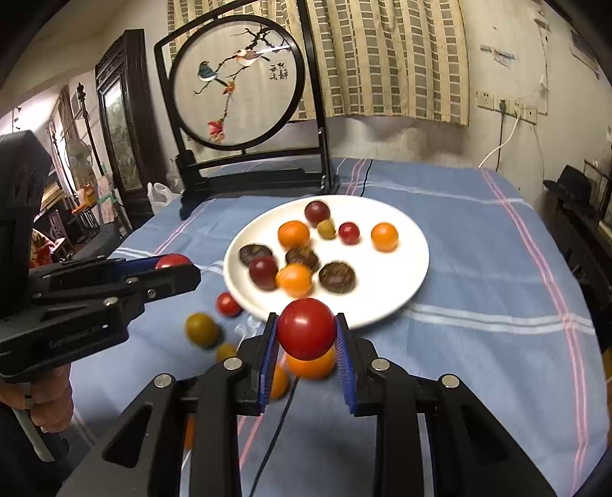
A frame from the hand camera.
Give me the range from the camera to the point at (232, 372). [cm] 7.1 centimetres
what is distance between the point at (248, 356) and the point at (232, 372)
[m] 0.013 metres
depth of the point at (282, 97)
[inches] 14.0 inches
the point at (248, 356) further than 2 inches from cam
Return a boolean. True
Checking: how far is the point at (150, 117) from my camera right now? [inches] 43.6 inches
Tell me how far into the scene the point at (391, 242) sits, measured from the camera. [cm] 28.9 centimetres
